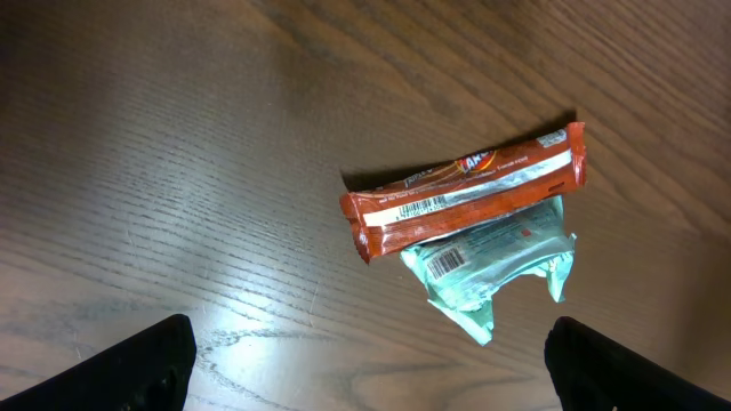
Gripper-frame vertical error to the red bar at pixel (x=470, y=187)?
For the arm to point straight at the red bar at pixel (x=470, y=187), its up/down shift in the end effector's frame is 24 millimetres down.
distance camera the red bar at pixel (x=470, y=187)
Maybe 244 millimetres.
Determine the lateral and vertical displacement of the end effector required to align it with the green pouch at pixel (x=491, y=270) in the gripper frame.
The gripper should go 80 millimetres right and 70 millimetres down.
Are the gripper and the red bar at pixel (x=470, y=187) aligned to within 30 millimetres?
no
